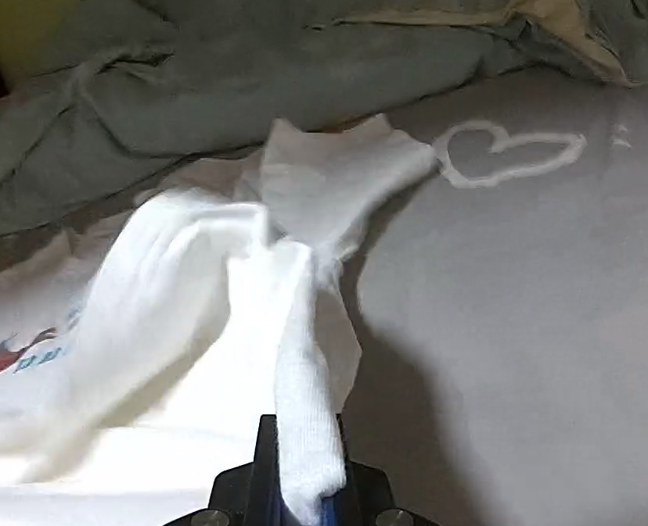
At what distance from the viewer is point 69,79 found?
0.671 metres

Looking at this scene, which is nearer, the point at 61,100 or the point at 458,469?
the point at 458,469

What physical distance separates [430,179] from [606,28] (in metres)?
0.291

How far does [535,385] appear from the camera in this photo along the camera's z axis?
209 mm

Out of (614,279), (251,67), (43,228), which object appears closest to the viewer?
(614,279)

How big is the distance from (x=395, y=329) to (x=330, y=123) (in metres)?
0.332

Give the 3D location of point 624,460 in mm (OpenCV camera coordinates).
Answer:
(131, 82, 165)

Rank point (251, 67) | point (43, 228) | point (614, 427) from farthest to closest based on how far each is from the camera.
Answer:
point (43, 228)
point (251, 67)
point (614, 427)

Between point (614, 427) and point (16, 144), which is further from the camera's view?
point (16, 144)

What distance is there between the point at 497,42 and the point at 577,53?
112 mm

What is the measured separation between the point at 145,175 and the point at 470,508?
1.923 ft

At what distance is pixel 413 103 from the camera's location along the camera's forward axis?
1.698 feet

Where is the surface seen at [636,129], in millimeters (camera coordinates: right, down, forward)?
(262, -117, 331)

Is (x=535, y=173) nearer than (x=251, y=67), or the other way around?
(x=535, y=173)

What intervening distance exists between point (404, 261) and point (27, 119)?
0.716 metres

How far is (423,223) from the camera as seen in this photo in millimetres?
335

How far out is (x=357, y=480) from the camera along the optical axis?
0.089 m

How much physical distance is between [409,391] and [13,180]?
76.5 centimetres

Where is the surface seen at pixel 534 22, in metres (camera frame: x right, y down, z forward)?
(0.230, -0.265, 0.441)

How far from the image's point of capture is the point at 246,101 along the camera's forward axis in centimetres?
54.2

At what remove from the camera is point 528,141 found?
37.5cm

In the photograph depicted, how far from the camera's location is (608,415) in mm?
183

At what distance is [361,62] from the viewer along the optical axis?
516 mm
